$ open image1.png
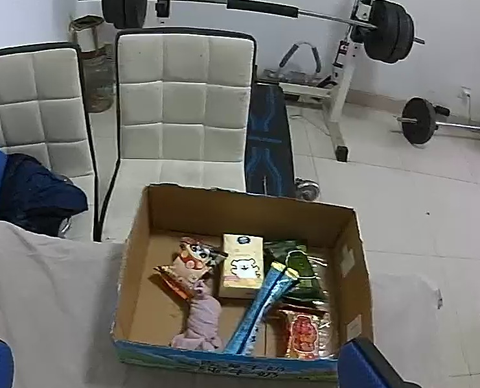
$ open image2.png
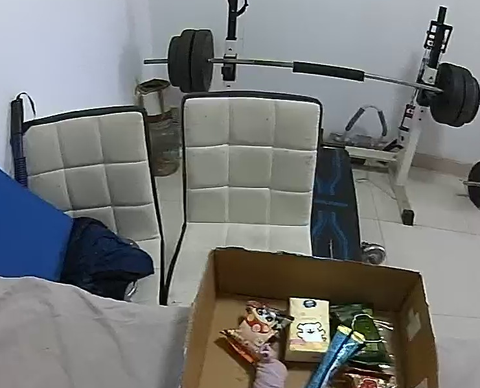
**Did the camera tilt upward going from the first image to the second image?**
yes

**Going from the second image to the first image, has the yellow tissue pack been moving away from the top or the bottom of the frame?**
the bottom

